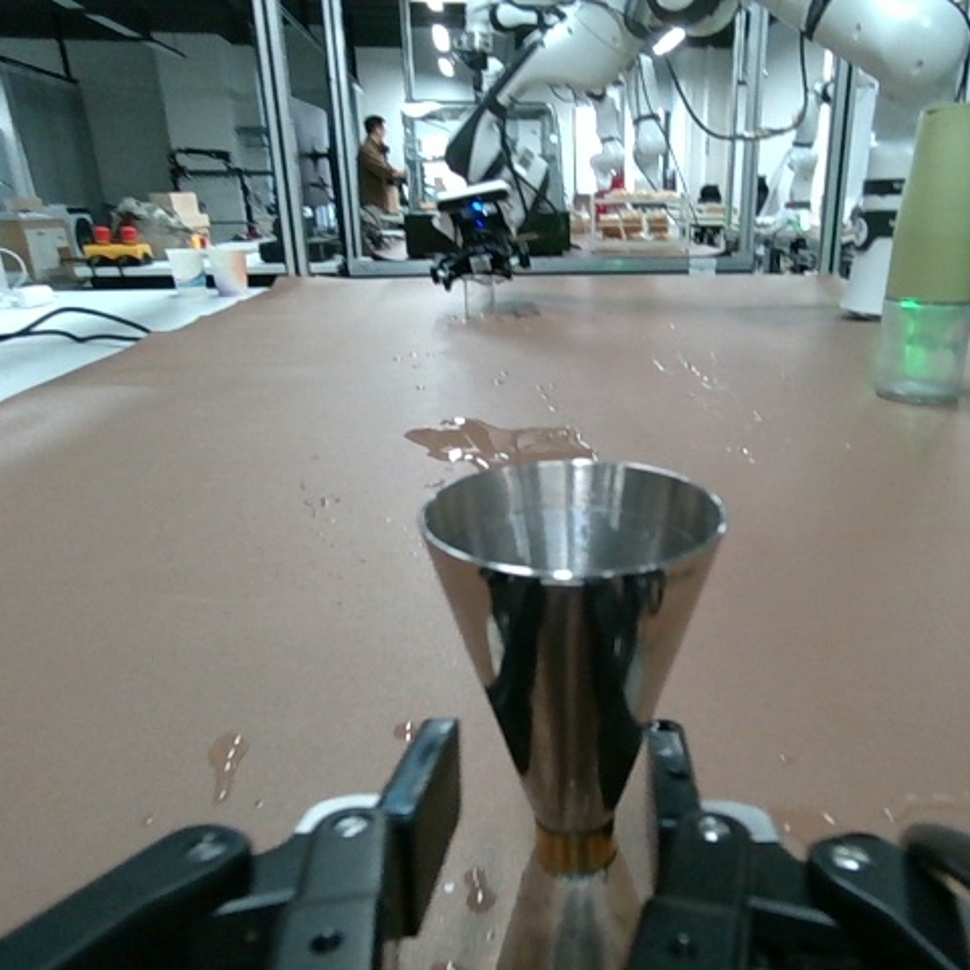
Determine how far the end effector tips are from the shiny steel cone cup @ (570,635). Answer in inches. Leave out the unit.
2.4
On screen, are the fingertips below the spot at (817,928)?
no
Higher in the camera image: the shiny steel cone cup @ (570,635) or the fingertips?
the shiny steel cone cup @ (570,635)
